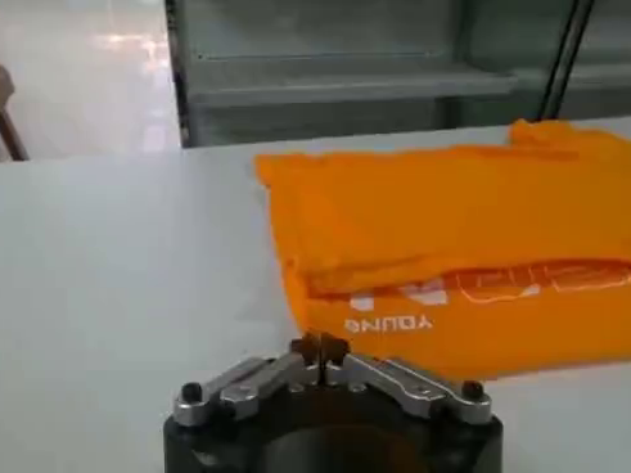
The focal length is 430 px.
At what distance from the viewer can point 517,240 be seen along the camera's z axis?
32.7cm

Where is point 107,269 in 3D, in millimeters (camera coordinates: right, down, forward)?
(-142, 22, 281)

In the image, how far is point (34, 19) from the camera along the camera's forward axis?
128.1 centimetres

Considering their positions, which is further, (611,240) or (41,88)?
(41,88)

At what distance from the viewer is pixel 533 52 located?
3.851 feet

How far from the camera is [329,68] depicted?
123.1 cm

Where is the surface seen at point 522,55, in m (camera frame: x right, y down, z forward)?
(0.571, -0.499, 1.203)

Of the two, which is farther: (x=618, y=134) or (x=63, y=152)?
(x=63, y=152)

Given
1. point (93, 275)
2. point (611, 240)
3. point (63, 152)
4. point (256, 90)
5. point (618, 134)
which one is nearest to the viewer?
point (93, 275)

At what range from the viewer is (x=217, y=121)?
1341 millimetres

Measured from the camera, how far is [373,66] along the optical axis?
4.209 feet

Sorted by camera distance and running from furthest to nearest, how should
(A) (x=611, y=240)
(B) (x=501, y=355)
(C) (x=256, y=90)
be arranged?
(C) (x=256, y=90)
(A) (x=611, y=240)
(B) (x=501, y=355)

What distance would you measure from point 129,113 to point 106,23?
0.946ft

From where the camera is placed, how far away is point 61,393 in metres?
0.194

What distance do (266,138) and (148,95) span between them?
45.9 centimetres

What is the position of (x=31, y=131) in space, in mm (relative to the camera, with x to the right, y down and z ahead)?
(-998, -368, 1431)

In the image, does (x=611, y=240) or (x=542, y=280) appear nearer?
(x=542, y=280)

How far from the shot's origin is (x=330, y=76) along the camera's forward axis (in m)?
1.154

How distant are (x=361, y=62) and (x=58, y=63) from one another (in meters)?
0.991

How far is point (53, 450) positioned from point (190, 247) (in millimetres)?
162

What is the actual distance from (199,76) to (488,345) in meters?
1.078

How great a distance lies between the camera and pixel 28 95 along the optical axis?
1377 millimetres

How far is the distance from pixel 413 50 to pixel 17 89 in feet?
4.372
